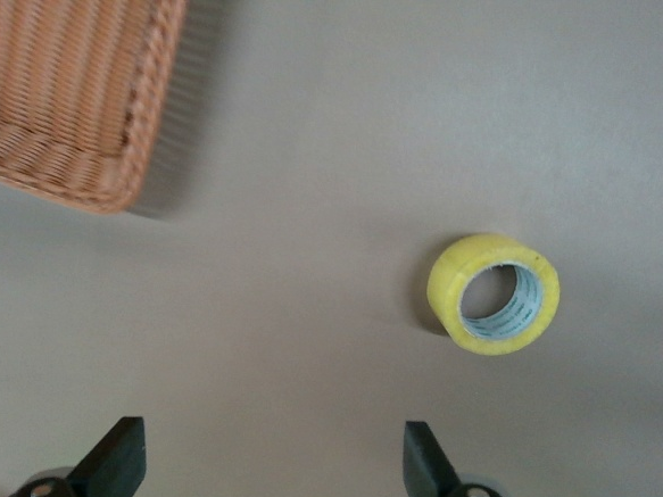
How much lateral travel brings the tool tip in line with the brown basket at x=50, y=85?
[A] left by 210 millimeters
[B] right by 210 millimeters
[A] left by 210 millimeters
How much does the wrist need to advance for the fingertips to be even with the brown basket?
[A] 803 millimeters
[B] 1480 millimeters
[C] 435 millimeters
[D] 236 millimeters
[D] 236 millimeters
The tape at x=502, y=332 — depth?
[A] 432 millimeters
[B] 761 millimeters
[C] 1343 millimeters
[A] 432 millimeters
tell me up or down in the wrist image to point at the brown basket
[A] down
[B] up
[B] up
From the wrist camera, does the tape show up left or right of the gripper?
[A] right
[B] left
[A] right
